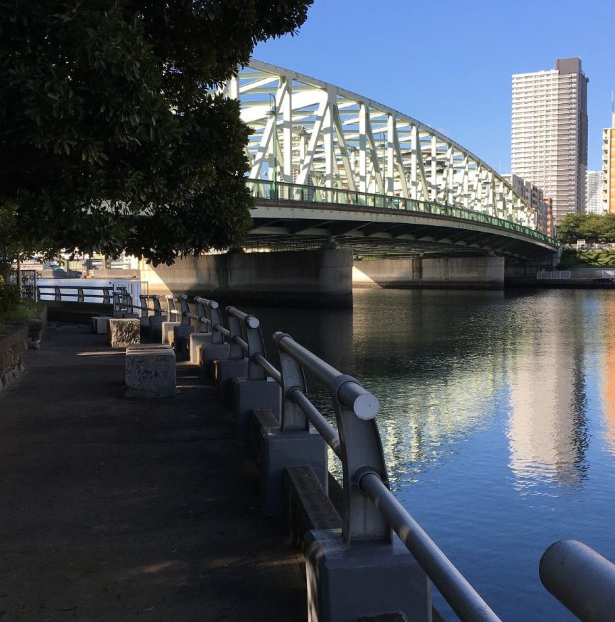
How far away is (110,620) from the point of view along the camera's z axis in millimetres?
3769

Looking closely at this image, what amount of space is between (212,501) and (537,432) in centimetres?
1130

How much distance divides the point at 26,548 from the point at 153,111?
370 cm

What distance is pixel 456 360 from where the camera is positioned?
2659 cm

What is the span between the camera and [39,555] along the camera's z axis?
4.59 m

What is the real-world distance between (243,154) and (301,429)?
5545 mm

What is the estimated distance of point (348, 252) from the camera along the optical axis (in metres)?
60.4

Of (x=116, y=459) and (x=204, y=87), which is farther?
(x=204, y=87)

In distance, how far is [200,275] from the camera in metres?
71.0

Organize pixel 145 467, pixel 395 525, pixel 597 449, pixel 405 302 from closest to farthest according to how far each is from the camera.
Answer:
pixel 395 525 < pixel 145 467 < pixel 597 449 < pixel 405 302

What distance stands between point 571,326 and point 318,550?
40.0m

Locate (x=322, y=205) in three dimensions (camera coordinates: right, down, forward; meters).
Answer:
(0.90, -6.22, 47.64)

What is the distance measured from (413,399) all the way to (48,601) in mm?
15693

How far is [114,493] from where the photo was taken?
5792 millimetres

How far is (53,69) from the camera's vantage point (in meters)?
6.32

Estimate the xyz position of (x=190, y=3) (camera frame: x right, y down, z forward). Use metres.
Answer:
(-1.16, -3.04, 7.95)

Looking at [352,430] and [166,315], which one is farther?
[166,315]

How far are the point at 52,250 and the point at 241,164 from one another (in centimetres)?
710

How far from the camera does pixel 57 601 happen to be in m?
3.97

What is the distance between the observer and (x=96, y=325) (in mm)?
21093

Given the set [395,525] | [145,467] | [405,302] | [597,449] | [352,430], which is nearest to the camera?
[395,525]

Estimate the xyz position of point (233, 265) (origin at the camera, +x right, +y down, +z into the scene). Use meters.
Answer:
(-6.33, -3.87, 68.95)

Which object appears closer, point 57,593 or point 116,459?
point 57,593
